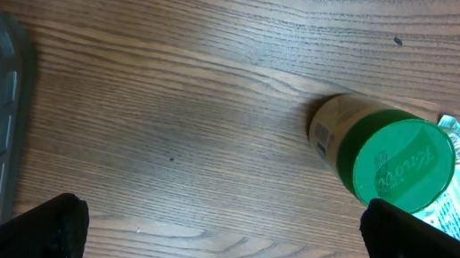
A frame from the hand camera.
Does the left half of the photo contain less or more of the green-lid jar than the right half? -> less
Turned upside down by a half turn, would the image show the green-lid jar in its right half? -> no
